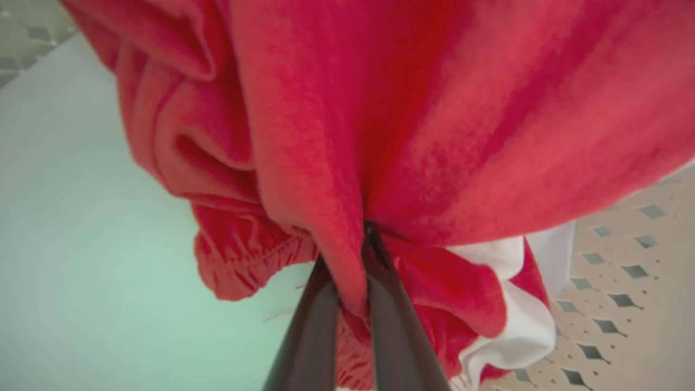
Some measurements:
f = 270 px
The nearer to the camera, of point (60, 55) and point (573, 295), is point (60, 55).
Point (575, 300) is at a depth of 26.6 cm.
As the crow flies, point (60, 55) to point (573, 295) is 40.3 cm.
